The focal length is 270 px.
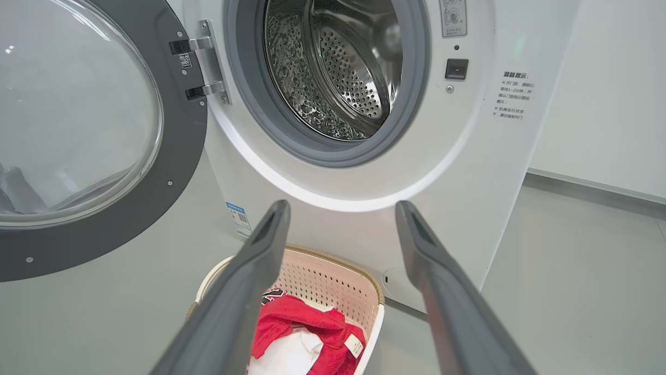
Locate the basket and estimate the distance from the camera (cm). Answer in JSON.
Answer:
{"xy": [332, 272], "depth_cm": 49.4}

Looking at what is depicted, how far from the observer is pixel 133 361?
1.592 ft

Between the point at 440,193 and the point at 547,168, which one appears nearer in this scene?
the point at 440,193

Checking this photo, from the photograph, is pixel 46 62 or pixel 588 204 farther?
pixel 588 204

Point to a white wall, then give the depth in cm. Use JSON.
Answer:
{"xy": [611, 96], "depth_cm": 62.6}

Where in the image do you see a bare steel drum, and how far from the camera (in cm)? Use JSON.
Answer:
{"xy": [332, 69], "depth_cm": 71.0}

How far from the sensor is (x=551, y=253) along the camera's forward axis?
0.646 meters

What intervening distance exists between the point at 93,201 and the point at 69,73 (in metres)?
0.167

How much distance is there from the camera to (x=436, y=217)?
1.228 ft

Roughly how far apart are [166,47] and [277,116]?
0.631 ft

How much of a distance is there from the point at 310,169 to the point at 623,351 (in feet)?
2.122

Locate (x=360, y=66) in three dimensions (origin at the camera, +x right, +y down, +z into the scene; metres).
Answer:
(0.071, -0.310, 0.685)

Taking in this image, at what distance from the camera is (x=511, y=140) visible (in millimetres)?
278

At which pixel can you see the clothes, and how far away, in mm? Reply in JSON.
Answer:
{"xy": [304, 327], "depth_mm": 435}

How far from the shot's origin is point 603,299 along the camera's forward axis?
537 millimetres

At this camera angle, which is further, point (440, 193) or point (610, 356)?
point (610, 356)

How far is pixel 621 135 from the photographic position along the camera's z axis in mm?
656

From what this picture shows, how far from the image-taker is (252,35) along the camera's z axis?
426 mm

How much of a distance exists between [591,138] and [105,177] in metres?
1.069

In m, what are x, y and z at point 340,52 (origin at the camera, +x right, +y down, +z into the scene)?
(0.020, -0.347, 0.685)

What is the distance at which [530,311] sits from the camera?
52.9cm
